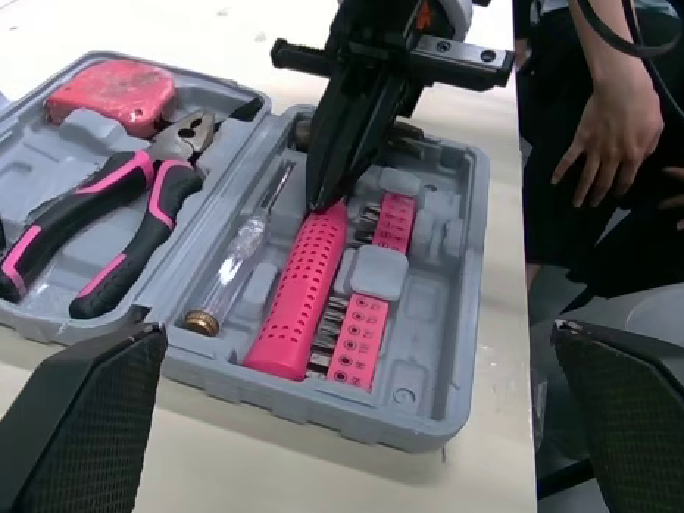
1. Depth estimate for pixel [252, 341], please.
That's 221mm.
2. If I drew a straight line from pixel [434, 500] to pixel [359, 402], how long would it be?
Around 44mm, point to point.
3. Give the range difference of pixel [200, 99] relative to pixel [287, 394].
About 156mm further away.
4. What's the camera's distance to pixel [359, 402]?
About 196mm.
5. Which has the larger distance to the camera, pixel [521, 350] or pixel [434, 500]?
The farther one is pixel [521, 350].
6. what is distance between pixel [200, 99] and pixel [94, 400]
Somewhere around 310mm.
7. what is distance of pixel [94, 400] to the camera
Around 69mm.
